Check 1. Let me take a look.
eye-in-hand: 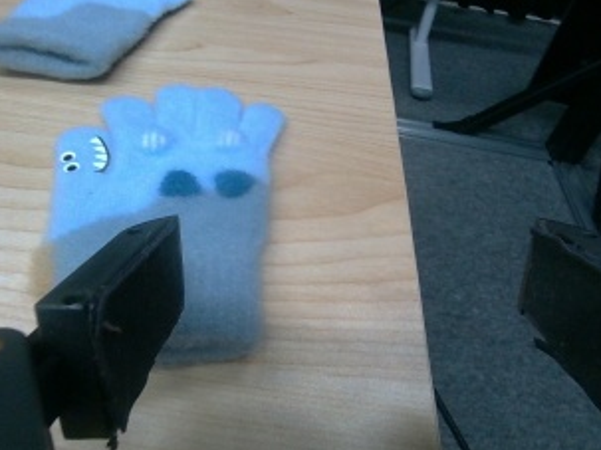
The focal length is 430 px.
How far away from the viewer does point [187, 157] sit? 16.1 cm.
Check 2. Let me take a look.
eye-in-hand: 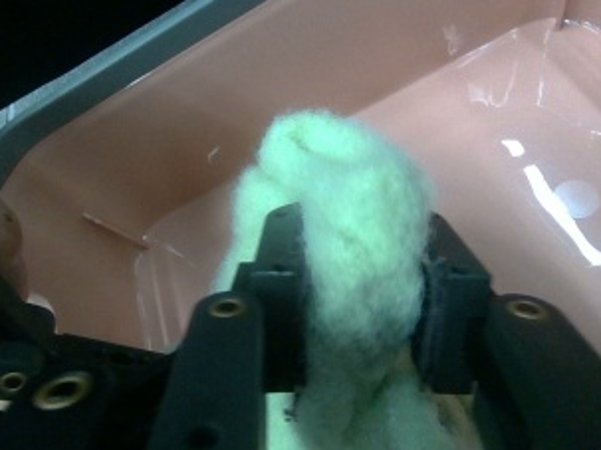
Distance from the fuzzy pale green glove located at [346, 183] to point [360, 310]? 2.3 cm.
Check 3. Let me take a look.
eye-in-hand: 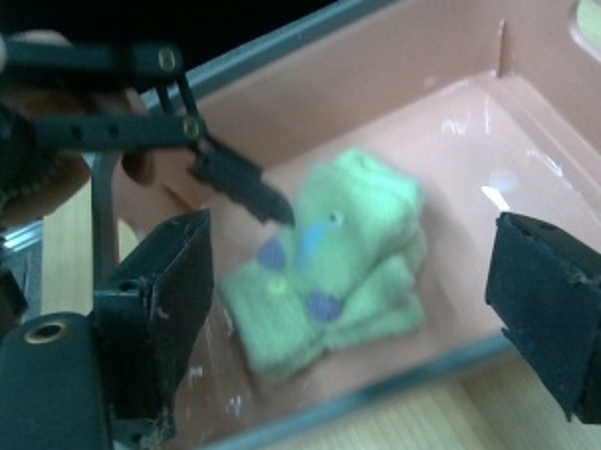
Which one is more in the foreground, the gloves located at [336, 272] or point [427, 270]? The gloves located at [336, 272].
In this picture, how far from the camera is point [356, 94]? 27.7 cm.
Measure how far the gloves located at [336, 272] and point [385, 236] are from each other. 2.8 cm.
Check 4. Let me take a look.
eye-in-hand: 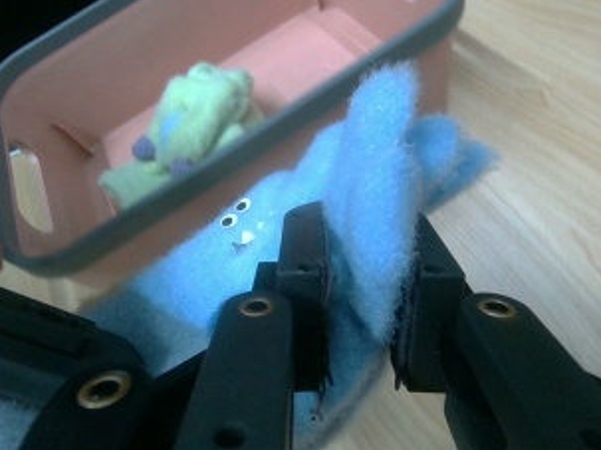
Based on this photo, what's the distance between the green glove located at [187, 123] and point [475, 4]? 23.1 cm.
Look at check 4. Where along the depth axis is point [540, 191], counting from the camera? 23.4 cm.
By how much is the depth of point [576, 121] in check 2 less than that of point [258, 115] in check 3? 9.9 cm.
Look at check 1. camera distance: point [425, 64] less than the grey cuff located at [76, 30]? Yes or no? No.
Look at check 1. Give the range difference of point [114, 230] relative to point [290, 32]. -13.1 cm.
